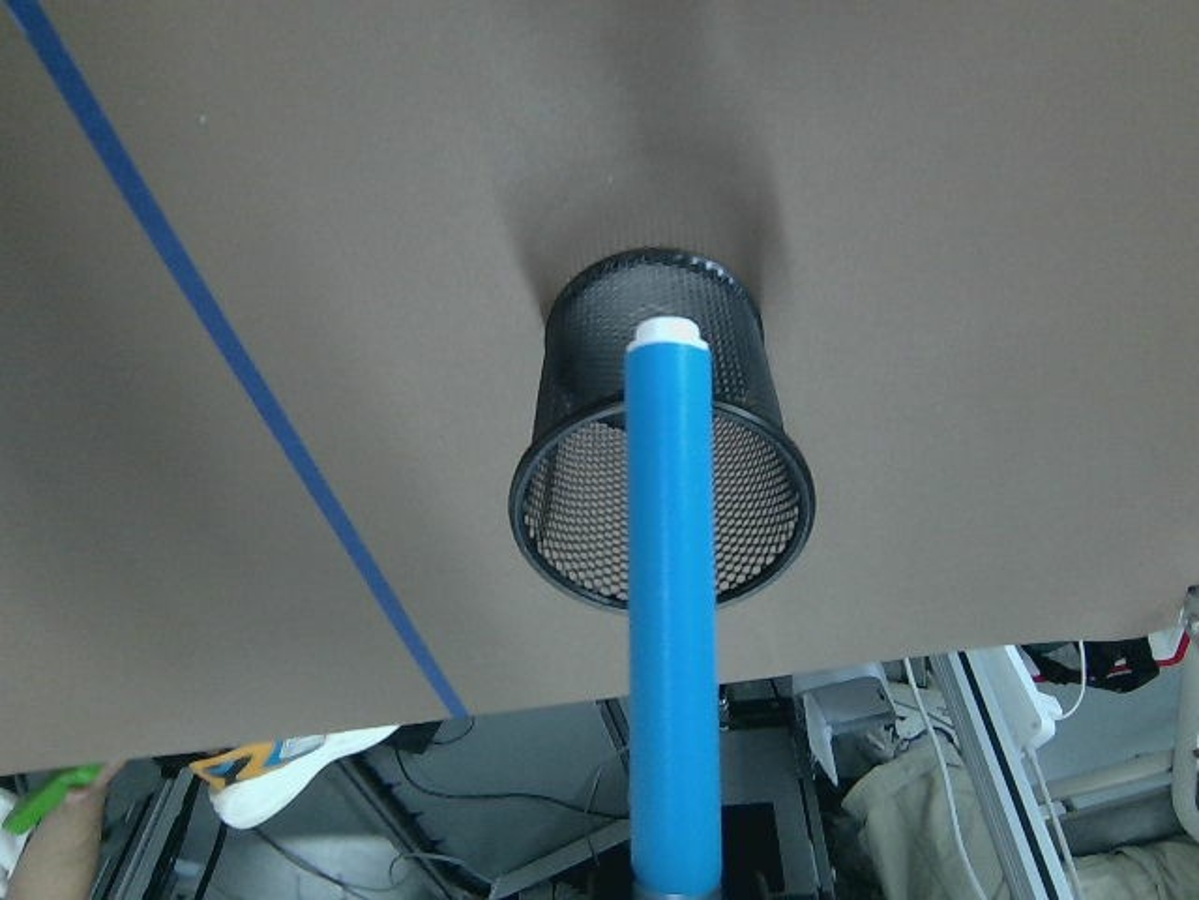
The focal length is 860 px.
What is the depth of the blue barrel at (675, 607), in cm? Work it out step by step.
True size ≈ 1.4 cm
Endpoints: (630, 607), (714, 607)
Apparent size = 714 − 630 = 84 px
Depth = focal length × true size ÷ apparent size = 860 × 1.4 ÷ 84 = 14.3 cm
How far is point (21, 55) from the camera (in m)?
0.266
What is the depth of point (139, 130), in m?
0.282
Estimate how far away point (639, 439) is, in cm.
14.6
